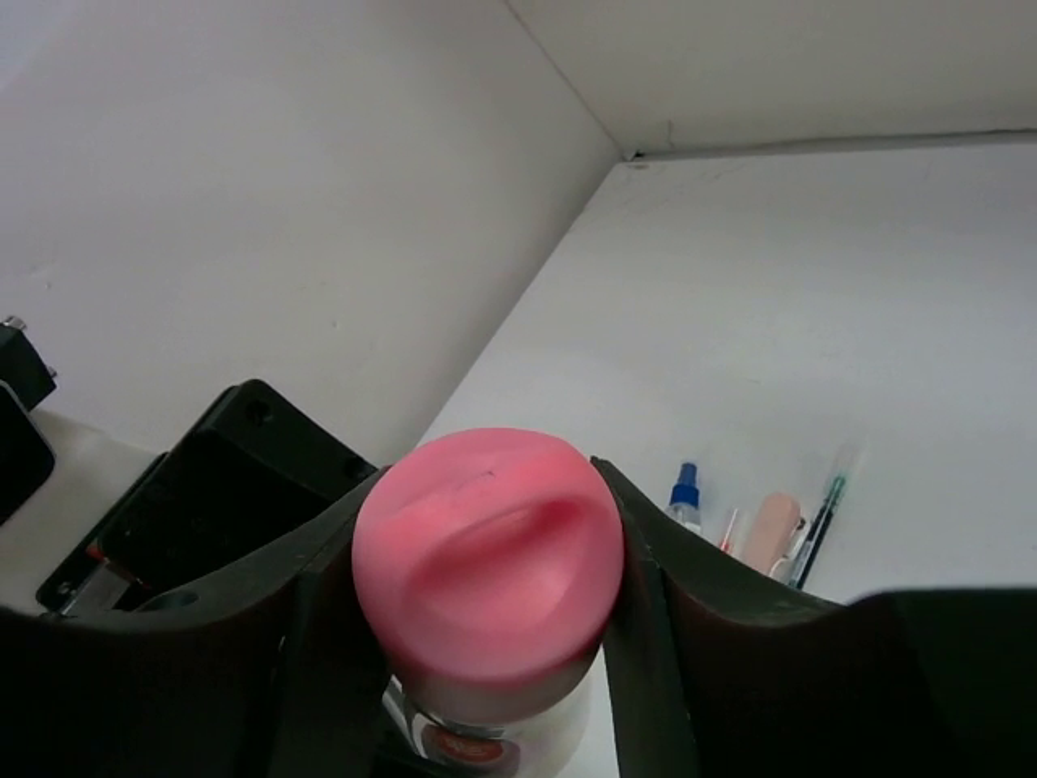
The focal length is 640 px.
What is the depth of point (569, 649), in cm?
9.6
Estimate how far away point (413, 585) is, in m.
0.095
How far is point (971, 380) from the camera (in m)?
0.447
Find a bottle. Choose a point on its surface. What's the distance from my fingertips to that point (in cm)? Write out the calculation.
Where the fingertips would meet: at (499, 476), depth ≈ 14.9 cm
Bottle: at (488, 538), depth ≈ 9.9 cm
Ahead = object depth - fingertip depth = 9.9 - 14.9 = -5.0 cm
Right of the fingertips ≈ 0.0 cm
Down from the fingertips ≈ 0.3 cm
Total distance = √(ahead² + right² + down²) = √((-5.0)² + 0.0² + 0.3²) = 5.0 cm
